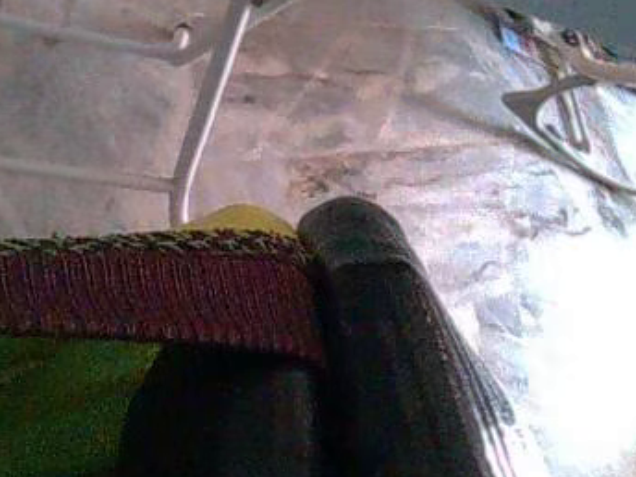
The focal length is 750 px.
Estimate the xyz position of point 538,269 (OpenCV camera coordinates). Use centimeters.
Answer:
(39.0, 5.1, 139.9)

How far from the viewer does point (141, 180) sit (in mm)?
864

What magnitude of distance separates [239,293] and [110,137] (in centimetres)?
99.3

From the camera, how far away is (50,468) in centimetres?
8.8

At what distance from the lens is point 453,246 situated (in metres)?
1.305

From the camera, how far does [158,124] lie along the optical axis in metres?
1.069

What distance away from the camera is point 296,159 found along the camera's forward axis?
1.198m

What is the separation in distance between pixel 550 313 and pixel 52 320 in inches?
53.63

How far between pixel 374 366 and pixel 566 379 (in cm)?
130.8

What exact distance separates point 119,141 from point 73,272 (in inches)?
39.07

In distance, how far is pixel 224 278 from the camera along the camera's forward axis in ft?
0.224

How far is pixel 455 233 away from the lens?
4.345 ft

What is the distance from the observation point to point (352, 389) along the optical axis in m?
0.064

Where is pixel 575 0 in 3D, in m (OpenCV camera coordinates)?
(0.101, -0.094, 0.301)

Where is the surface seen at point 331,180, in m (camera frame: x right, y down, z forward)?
(0.020, -0.095, 1.219)

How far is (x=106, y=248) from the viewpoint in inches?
2.68

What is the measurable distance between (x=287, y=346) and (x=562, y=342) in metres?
1.342

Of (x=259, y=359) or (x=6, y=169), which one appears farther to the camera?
(x=6, y=169)

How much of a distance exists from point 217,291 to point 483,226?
1.341 metres
